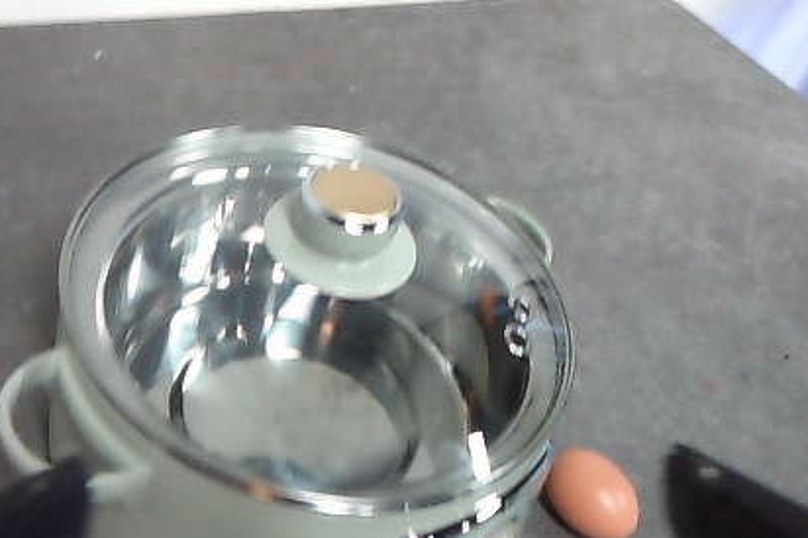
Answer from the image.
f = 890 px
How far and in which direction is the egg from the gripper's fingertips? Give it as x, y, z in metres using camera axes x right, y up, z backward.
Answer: (0.119, -0.083, -0.371)
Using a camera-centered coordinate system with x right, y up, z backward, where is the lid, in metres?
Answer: (-0.038, -0.011, -0.519)
